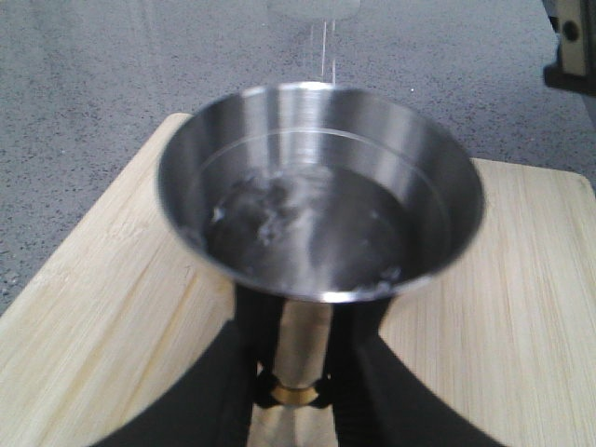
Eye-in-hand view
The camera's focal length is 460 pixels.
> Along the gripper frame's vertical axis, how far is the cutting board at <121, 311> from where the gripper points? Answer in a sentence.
In the tool frame, the vertical correction needed to align with the cutting board at <121, 311> is 43 mm down.
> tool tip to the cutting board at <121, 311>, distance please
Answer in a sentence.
From the fingertips, the distance to the cutting board at <121, 311> comes to 116 mm.
